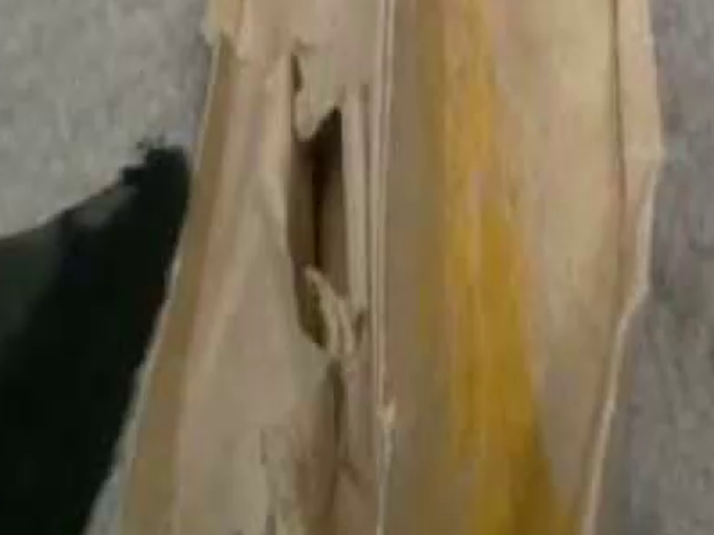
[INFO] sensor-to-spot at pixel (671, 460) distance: 6.6 inches.
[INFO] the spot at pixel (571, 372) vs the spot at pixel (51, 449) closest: The spot at pixel (51, 449).
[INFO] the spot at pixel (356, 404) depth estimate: 5.6 inches.
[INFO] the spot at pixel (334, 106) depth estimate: 6.0 inches.
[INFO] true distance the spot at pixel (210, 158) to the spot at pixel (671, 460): 3.9 inches.
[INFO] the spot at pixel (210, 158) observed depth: 6.4 inches.
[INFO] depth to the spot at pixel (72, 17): 7.3 inches.
